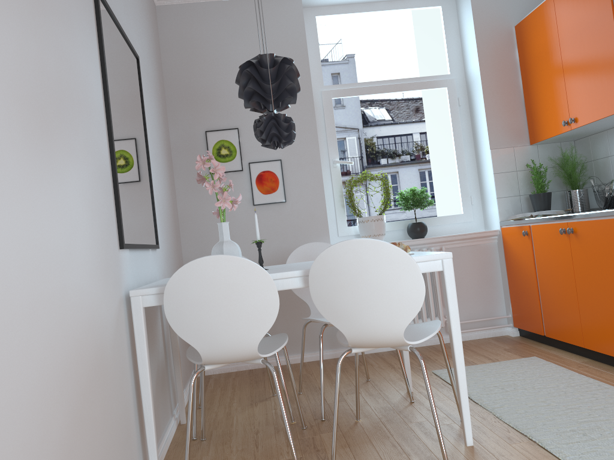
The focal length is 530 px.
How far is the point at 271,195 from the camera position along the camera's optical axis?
3957 mm

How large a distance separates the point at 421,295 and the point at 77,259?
116cm

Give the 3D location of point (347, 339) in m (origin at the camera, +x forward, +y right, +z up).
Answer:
(2.05, 0.22, -0.45)

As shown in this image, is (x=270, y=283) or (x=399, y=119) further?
(x=399, y=119)

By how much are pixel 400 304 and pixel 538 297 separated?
2.08m

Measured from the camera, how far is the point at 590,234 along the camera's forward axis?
2.95m

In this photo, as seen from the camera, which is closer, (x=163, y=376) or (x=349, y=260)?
(x=349, y=260)

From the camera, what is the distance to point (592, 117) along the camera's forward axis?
3296 mm

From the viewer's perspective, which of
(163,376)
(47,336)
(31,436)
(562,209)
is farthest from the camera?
(562,209)

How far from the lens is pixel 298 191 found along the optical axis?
3982 millimetres

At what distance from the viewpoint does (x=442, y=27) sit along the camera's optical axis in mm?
4335

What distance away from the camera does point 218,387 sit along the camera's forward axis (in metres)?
3.47

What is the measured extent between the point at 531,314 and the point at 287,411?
6.34 feet

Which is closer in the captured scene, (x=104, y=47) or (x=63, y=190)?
(x=63, y=190)

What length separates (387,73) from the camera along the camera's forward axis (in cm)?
428

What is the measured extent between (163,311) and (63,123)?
150 centimetres

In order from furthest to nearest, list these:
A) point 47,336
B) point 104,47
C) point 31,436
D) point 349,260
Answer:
point 104,47, point 349,260, point 47,336, point 31,436

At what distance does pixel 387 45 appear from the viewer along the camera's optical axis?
14.1 ft

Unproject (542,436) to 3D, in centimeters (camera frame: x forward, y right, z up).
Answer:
(210, 99, -84)

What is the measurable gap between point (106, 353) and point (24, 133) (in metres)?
0.79

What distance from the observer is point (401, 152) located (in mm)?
4227

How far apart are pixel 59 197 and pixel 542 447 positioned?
1.91m

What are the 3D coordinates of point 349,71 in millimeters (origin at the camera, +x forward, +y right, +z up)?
(4260, 466, 1224)
